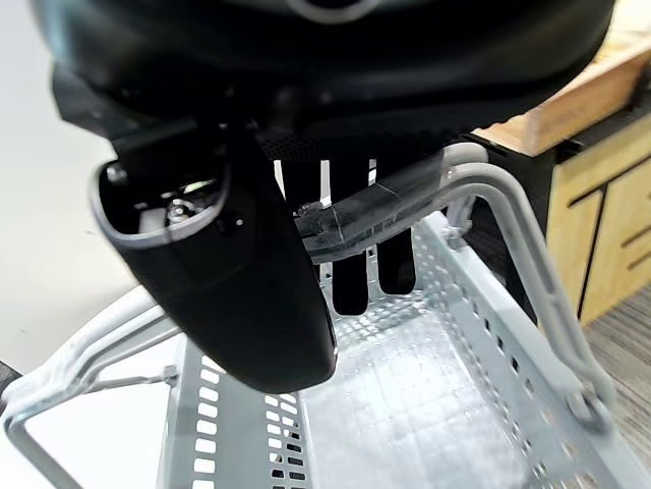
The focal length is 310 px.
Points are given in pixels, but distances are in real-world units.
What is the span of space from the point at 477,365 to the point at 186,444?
0.835 ft

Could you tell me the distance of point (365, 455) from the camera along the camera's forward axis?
30.2cm

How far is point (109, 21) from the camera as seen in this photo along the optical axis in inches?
1.75

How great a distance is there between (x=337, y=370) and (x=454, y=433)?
0.147m

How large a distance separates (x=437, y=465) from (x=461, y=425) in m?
0.041

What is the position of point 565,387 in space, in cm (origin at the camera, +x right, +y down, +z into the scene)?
(12.5, 6.9, 15.9)

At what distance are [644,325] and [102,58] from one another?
41.97 inches

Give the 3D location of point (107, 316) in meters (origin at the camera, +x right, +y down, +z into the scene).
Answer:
(-0.095, 0.027, 0.135)

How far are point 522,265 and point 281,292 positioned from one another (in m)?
0.105

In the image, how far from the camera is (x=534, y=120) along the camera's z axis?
1.106 ft

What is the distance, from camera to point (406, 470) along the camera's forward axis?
28.1 cm

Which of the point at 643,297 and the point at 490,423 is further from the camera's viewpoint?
the point at 643,297

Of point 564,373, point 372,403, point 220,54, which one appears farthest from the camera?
point 372,403

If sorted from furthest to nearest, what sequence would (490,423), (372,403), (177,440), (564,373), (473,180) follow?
(372,403) > (490,423) > (177,440) > (564,373) > (473,180)

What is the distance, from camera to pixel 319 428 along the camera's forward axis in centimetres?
33.5

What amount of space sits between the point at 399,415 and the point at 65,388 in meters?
0.281

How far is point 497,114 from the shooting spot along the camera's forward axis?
63mm

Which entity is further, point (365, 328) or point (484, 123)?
point (365, 328)

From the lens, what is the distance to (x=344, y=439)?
31.9cm

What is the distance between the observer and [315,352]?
0.075m

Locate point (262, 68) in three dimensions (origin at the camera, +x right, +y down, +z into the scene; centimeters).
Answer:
(-1.0, -3.1, 5.1)

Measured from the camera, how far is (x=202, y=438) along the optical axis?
23.4 cm

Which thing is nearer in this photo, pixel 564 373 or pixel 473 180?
pixel 473 180
